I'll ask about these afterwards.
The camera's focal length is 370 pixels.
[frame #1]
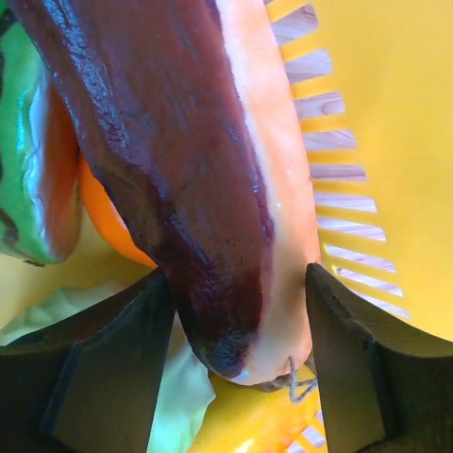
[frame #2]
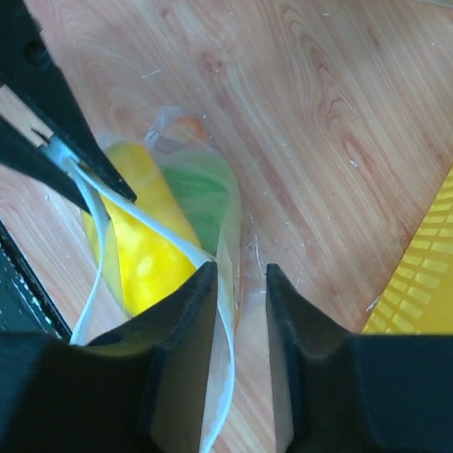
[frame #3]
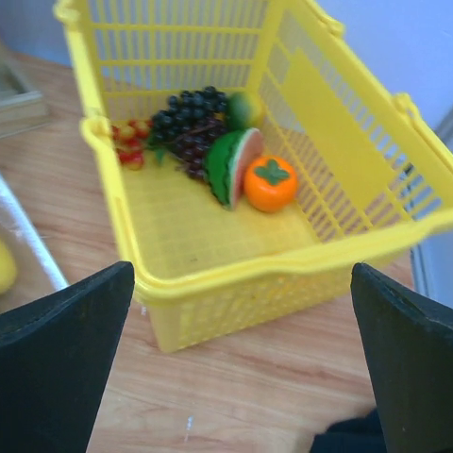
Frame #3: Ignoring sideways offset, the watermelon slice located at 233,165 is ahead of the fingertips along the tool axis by 0.324 m.
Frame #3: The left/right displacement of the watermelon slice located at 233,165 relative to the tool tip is 0.027 m left.
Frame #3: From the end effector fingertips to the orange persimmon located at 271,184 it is 0.386 m.
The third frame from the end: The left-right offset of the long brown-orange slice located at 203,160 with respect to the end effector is 0.008 m left.
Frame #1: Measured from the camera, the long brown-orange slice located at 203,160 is 0.098 m away.
